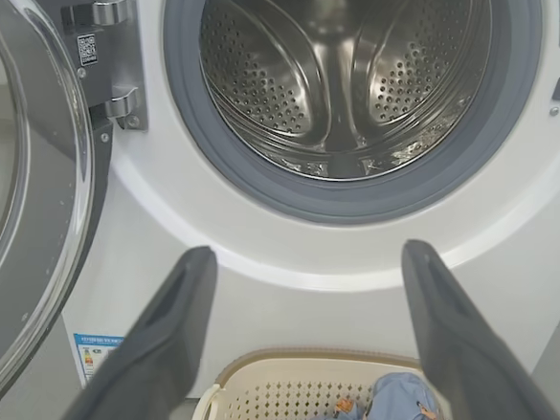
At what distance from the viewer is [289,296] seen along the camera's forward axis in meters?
0.529

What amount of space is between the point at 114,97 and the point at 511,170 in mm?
377

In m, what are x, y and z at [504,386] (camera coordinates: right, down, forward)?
(0.034, 0.027, 0.071)

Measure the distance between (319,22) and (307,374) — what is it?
487mm

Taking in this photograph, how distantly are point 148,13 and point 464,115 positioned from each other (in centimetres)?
30.5

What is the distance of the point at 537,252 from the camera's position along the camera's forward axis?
0.491 meters

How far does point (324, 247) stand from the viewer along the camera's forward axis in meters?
0.516

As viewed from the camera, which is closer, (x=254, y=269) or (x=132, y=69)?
(x=132, y=69)

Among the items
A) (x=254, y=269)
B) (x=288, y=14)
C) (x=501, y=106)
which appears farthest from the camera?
(x=288, y=14)

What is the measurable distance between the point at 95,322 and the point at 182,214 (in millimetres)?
175

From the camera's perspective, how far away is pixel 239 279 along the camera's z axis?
516 mm

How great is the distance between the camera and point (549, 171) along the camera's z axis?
451 millimetres

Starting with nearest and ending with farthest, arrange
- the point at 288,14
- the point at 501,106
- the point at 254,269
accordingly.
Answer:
the point at 501,106
the point at 254,269
the point at 288,14

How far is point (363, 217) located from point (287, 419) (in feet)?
0.897

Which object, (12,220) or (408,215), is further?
(408,215)

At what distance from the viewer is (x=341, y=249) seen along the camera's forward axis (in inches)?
20.34

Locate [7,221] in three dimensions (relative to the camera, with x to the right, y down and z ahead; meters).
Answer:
(-0.175, 0.007, 0.320)

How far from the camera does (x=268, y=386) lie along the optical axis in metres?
0.571

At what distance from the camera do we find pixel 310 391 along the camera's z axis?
576mm

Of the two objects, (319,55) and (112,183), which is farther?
(319,55)

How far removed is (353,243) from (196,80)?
0.236m

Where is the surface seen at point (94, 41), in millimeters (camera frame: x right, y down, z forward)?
(-133, -121, 341)

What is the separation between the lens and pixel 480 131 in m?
0.436
